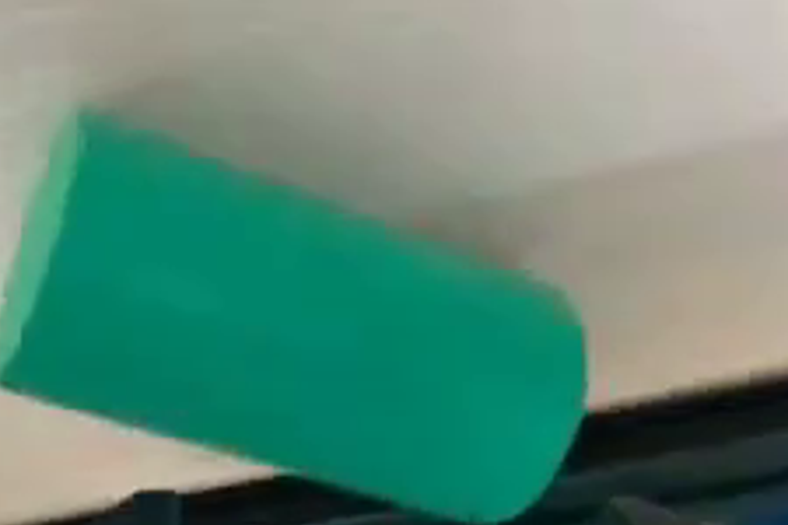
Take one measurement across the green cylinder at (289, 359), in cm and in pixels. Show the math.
Real span ≈ 2.9 cm
Opposite edges: (259, 459), (336, 211)
Apparent span = √((336 − 259)² + (459 − 211)²) = 260 px
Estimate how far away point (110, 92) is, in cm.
12.7
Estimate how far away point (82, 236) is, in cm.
11.1
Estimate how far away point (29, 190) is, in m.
0.14
